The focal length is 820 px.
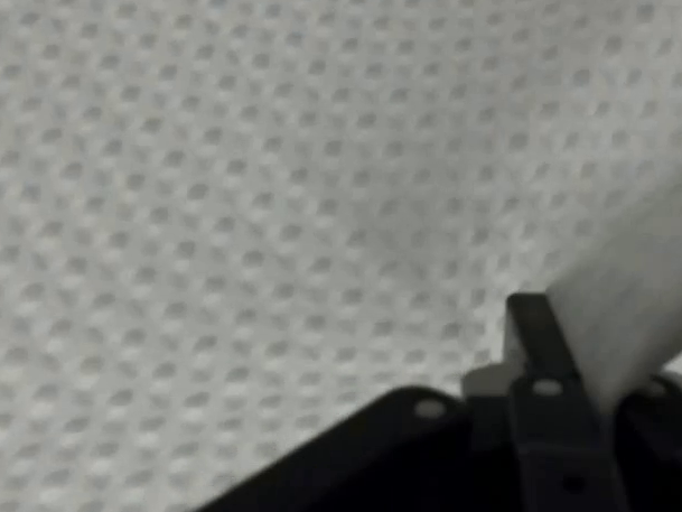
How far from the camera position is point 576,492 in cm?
9.2

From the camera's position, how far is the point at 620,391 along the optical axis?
125 mm

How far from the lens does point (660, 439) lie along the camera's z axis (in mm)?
110

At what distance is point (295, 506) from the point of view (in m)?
0.097

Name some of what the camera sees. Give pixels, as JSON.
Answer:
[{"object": "dimpled curtain fabric", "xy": [133, 194]}]

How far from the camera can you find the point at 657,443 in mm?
109

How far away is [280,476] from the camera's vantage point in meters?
0.104

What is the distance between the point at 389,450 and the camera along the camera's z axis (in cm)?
10.7

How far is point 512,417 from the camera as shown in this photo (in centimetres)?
11.7
